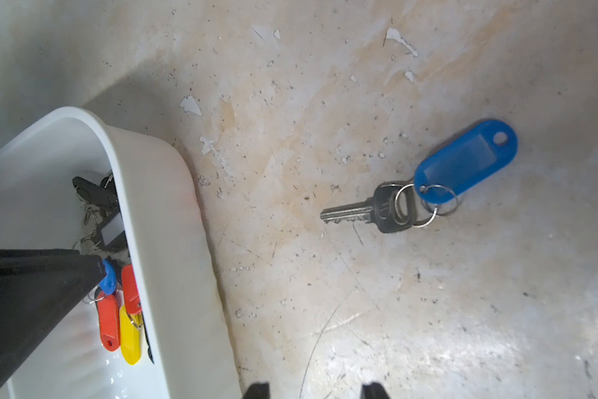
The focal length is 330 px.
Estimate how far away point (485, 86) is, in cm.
15.4
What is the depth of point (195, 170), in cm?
23.2
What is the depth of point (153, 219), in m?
0.179
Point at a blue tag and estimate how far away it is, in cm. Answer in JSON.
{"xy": [480, 151], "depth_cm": 15.3}
